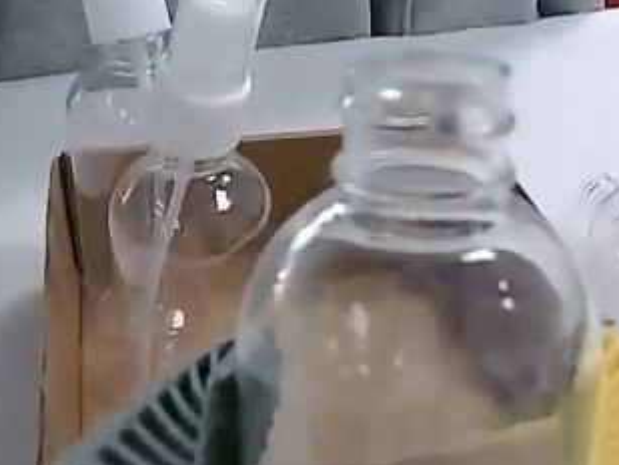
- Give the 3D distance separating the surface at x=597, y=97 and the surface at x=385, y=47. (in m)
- The distance is about 0.131 metres.
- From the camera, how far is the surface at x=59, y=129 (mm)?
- Somewhere near 440 millimetres.
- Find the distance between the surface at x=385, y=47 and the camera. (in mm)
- 530 millimetres, roughly.
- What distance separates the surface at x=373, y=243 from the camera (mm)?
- About 100 millimetres.
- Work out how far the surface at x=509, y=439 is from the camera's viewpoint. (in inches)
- Somewhere near 3.9 inches.
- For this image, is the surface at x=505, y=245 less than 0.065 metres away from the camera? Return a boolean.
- false
